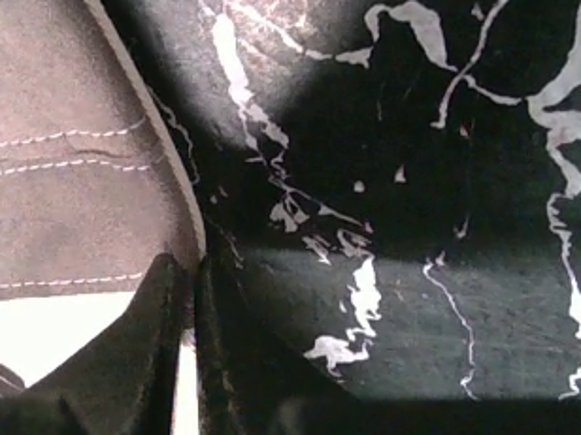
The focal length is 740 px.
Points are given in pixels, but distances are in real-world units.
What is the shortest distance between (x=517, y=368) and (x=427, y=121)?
59 mm

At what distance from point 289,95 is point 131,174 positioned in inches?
1.46

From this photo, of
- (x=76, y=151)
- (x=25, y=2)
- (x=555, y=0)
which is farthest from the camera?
(x=76, y=151)

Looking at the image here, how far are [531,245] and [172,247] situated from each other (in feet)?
0.218

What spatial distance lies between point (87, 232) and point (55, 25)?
51mm

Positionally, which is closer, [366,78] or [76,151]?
[366,78]

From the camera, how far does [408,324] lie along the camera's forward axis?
151 mm

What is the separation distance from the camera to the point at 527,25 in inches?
3.81

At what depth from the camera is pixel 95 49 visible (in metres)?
0.121

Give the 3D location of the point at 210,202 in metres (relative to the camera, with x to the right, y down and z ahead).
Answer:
(-0.016, -0.003, 0.147)

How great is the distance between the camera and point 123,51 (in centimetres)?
12.2

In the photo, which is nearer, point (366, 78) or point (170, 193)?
point (366, 78)

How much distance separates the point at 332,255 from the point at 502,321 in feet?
0.107

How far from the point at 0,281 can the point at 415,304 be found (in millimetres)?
101

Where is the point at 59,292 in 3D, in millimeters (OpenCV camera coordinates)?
(-55, 18, 173)

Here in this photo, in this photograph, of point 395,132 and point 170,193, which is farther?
point 170,193

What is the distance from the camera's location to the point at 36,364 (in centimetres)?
21.7

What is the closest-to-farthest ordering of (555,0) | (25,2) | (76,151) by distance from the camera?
1. (555,0)
2. (25,2)
3. (76,151)

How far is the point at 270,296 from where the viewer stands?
6.39 inches

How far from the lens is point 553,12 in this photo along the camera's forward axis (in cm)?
9.4

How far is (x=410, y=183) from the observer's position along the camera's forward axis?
0.124 m

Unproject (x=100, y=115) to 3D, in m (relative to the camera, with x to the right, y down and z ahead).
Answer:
(-0.034, -0.018, 0.129)

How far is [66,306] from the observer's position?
17.7cm
